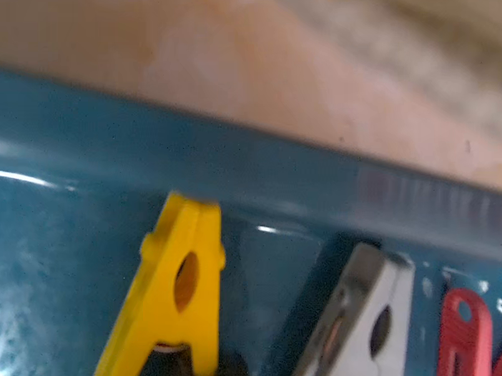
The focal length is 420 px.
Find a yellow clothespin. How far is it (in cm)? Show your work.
Pixel: (169, 319)
Endpoints: (115, 323), (217, 361)
Size in pixels = sqrt((217 - 115)**2 + (361 - 323)**2) = 109 px
Real size ~ 2.2 cm
Distance from the camera = focal length * real size / size in pixels = 420 * 2.2 / 109 = 8.5 cm
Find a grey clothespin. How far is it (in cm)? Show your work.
Pixel: (358, 365)
Endpoints: (297, 363), (403, 374)
Size in pixels = sqrt((403 - 297)**2 + (374 - 363)**2) = 107 px
Real size ~ 2.5 cm
Distance from the camera = focal length * real size / size in pixels = 420 * 2.5 / 107 = 9.8 cm
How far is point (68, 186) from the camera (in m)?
0.090
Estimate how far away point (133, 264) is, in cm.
9.5
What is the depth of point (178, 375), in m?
0.084
